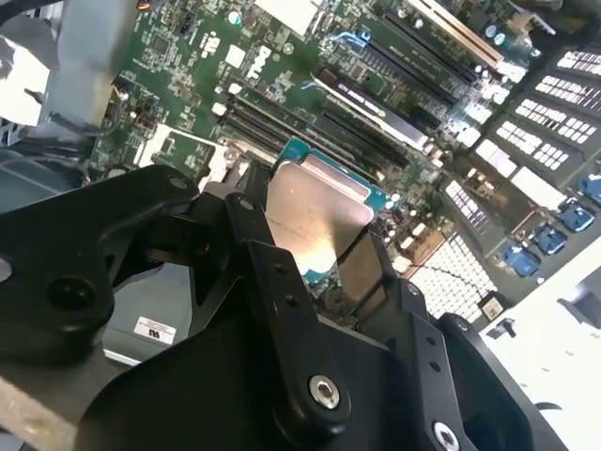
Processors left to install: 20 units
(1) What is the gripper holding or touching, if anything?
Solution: The CPU, between its fingers
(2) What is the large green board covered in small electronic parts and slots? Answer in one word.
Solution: Motherboard
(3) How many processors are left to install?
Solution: 20 units
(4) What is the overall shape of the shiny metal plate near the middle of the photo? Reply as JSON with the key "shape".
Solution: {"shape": "square with rounded corners"}
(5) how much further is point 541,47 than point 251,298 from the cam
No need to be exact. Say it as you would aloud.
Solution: sixteen centimetres
